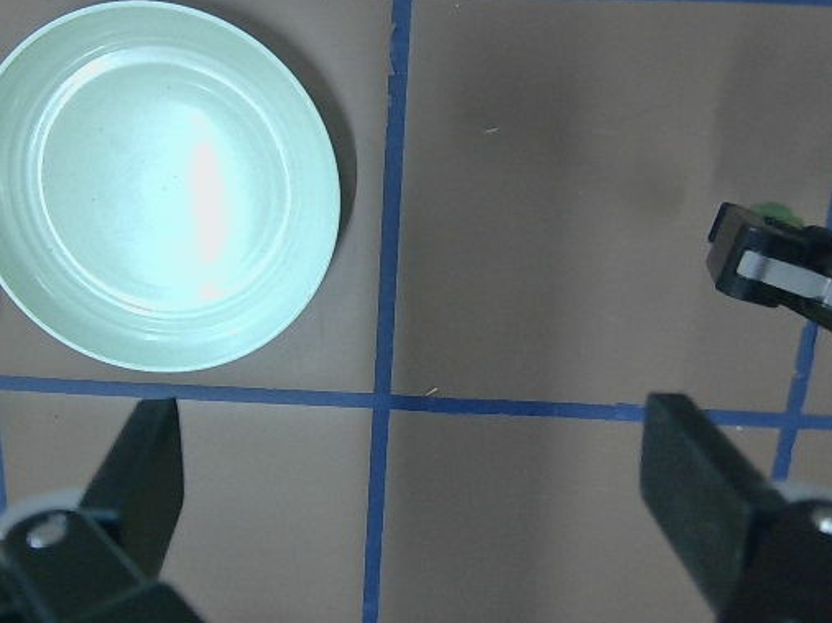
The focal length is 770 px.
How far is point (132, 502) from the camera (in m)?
0.114
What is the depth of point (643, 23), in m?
0.388
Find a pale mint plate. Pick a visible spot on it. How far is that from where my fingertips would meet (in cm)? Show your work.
Where the fingertips would meet: pixel (411, 412), depth ≈ 15.9 cm
Pale mint plate: pixel (153, 171), depth ≈ 41.3 cm
Ahead = object depth - fingertip depth = 41.3 - 15.9 = 25.4 cm
Right of the fingertips ≈ -12.0 cm
Down from the fingertips ≈ -6.8 cm
Distance = √(ahead² + right² + down²) = √(25.4² + (-12.0)² + (-6.8)²) = 28.9 cm
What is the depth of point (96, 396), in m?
0.460
